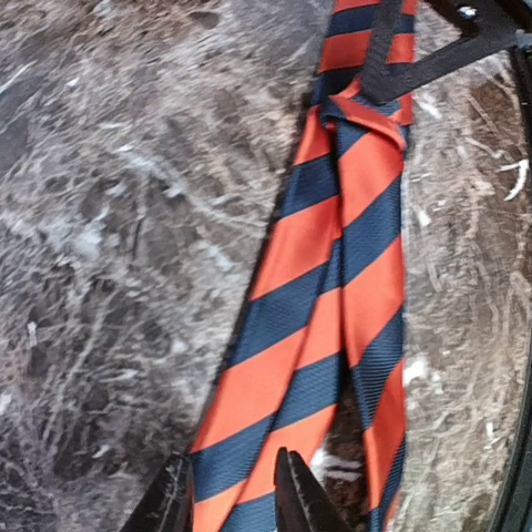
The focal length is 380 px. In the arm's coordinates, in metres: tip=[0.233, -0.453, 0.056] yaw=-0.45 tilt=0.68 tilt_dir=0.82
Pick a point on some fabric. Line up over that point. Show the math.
Fabric: at (321, 326)
Spot straight below the gripper: (209, 439)
Offset right in the picture ≈ 0.046 m
Offset up in the picture ≈ 0.041 m
Picture right, in the arm's axes = (cos(yaw), sin(yaw)) = (cos(-0.45), sin(-0.45)) = (0.900, -0.435)
Picture up, in the arm's axes = (-sin(yaw), cos(yaw)) = (0.435, 0.900)
Move = offset right × picture right + offset up × picture up = 0.046 × (0.900, -0.435) + 0.041 × (0.435, 0.900) = (0.059, 0.017) m
New position = tip + move = (0.233, -0.453) + (0.059, 0.017) = (0.292, -0.436) m
Length of the move = √(0.059² + 0.017²) = 0.061 m
Lined up already (within 0.02 m)? 0.061 ≥ 0.02, so no
